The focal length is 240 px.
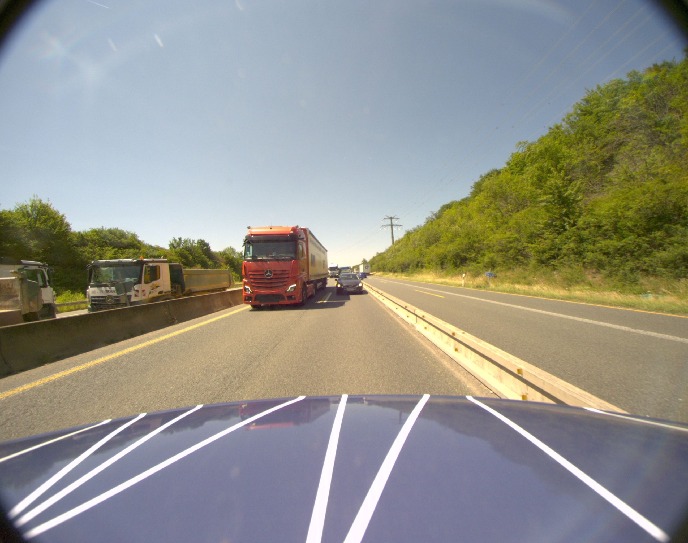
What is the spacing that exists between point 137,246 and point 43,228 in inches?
635

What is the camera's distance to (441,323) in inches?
287

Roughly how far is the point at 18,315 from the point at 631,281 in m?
22.5

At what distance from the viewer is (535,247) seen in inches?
614

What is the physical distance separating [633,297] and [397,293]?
10.6 meters

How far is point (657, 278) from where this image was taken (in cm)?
985

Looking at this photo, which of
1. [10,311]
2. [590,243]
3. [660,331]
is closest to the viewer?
[660,331]

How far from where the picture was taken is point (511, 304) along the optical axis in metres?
10.3

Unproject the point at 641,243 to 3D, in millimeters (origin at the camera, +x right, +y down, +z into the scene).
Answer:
(12940, -1347, 10559)

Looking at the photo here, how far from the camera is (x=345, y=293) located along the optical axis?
15894 millimetres

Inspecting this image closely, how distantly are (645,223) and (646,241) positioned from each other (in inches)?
49.9

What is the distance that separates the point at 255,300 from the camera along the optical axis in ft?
33.2

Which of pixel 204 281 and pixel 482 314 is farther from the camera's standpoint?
pixel 204 281

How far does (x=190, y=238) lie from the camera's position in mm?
55039

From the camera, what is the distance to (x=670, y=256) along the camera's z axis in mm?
9226

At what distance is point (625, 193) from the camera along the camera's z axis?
12.6 metres

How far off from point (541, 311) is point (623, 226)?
24.7 ft

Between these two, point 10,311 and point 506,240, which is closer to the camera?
point 10,311

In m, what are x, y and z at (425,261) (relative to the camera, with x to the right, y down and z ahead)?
(13.04, -2.01, 39.21)

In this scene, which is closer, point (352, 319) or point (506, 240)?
point (352, 319)

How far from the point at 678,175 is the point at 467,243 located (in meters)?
14.0

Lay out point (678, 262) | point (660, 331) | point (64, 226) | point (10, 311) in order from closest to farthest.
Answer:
point (660, 331)
point (10, 311)
point (678, 262)
point (64, 226)

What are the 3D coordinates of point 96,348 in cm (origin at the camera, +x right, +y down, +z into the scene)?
(-586, 176, 569)
